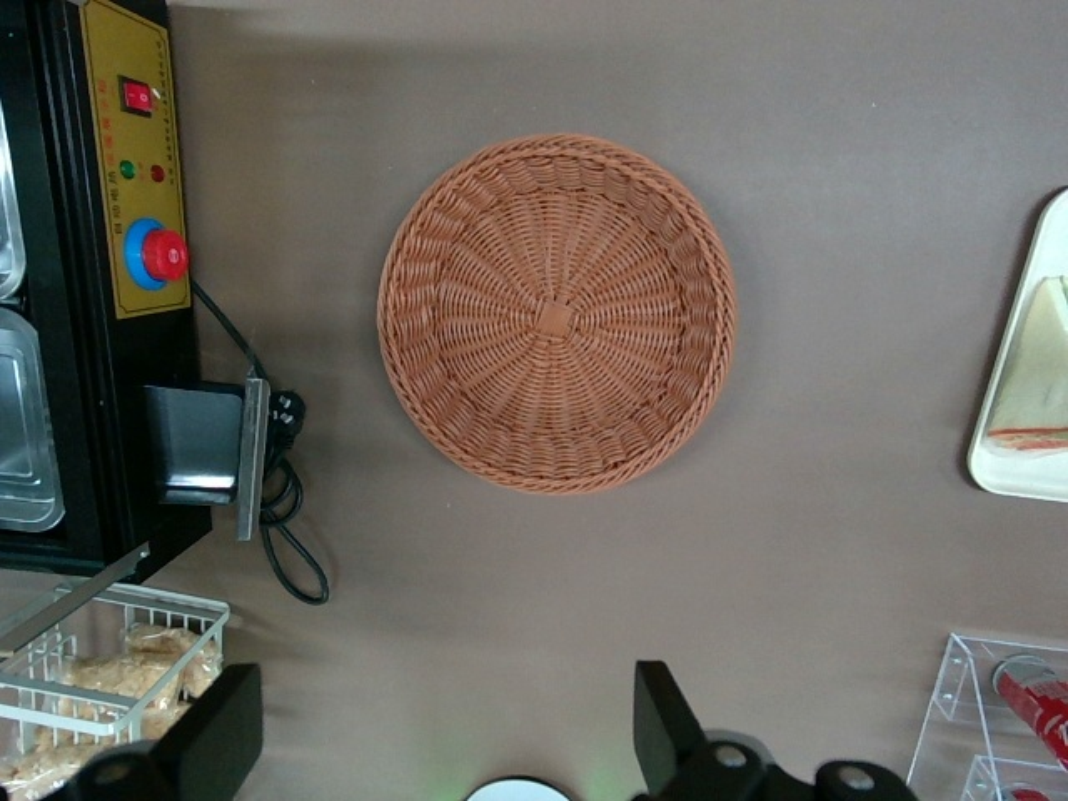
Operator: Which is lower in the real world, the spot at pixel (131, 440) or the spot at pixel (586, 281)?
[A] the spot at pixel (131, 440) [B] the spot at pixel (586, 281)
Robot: B
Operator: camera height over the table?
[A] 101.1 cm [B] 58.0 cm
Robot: B
